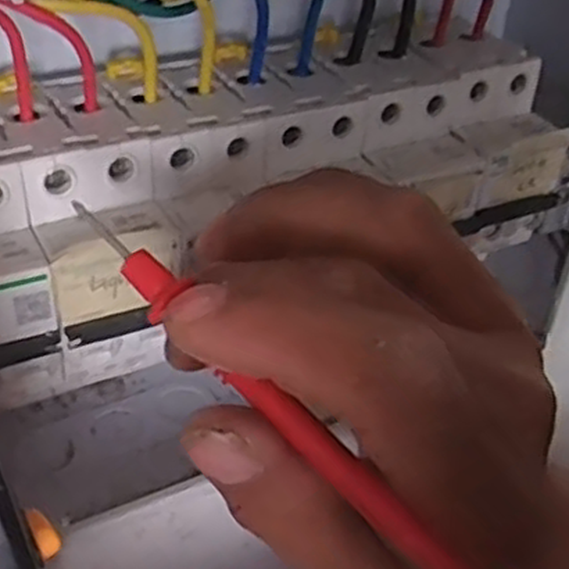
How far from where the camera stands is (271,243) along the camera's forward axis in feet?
0.62

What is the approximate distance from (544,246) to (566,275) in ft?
0.06

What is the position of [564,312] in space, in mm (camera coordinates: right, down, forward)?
(118, 12, 349)

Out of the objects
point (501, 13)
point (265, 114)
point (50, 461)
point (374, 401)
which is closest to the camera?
point (374, 401)

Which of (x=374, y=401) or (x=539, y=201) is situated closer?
(x=374, y=401)

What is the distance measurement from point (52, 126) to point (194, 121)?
4.0cm

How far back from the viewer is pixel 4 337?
0.21 m

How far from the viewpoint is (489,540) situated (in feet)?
0.57

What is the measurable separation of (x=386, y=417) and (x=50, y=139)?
125 millimetres

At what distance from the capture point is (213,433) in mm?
163

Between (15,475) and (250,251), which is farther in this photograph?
(15,475)

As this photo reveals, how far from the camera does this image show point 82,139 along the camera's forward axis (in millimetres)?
221

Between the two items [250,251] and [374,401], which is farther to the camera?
[250,251]

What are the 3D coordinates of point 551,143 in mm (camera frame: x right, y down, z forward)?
(89, -47, 277)

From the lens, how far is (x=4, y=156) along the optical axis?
21.1 cm

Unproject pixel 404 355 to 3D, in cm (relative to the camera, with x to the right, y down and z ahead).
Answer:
(2.2, 1.3, 15.0)

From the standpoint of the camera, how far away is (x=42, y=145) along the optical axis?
0.22 m

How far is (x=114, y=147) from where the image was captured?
221mm

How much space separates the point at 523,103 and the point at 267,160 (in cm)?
10.5

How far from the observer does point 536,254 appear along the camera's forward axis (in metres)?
0.36

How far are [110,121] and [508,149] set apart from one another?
0.13 m

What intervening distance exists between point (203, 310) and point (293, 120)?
4.13 inches

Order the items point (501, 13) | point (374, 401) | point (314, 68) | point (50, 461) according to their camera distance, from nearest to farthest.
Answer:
1. point (374, 401)
2. point (314, 68)
3. point (50, 461)
4. point (501, 13)
